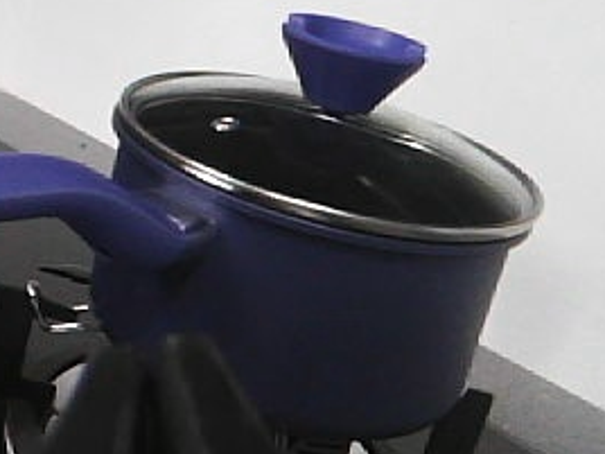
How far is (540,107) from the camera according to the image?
0.67 m

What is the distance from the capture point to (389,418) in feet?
1.32

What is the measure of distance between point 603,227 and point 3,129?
44.9 cm

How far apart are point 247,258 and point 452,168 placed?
0.11 meters

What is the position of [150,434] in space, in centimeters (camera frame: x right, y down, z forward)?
(-1.4, 1.8, 10.0)

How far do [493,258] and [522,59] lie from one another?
298mm

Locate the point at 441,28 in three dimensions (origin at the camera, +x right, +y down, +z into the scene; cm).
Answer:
(8.6, -12.4, 70.0)

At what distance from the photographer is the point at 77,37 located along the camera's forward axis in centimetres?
89.3

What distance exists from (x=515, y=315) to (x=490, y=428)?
0.12 metres

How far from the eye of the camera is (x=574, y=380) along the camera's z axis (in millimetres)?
688

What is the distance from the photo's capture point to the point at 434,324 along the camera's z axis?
39.4 centimetres

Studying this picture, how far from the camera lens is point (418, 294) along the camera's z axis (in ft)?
1.26

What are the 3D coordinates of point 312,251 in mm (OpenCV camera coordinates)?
(3, 8, 368)

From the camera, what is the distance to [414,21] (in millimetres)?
709

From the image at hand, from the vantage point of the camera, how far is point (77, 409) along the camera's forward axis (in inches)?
3.77

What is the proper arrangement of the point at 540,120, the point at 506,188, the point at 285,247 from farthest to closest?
the point at 540,120 > the point at 506,188 > the point at 285,247

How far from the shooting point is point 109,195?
33.0cm

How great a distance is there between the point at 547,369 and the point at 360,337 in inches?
13.45

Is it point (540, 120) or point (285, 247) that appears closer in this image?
point (285, 247)

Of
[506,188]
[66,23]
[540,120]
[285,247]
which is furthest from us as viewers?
[66,23]

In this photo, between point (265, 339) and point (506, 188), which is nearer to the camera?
point (265, 339)

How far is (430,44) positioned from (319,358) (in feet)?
1.21
